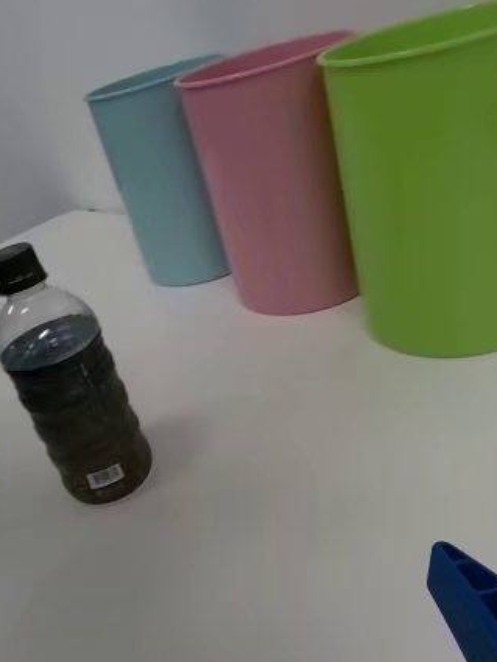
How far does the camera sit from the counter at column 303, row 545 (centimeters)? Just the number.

35.1

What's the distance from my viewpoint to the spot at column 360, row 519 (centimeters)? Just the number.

36.1

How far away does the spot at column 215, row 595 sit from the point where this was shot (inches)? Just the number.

13.1

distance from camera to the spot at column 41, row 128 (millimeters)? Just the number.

1141

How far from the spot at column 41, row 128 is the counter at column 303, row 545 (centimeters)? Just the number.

102.2

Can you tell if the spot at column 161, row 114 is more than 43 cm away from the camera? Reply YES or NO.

YES

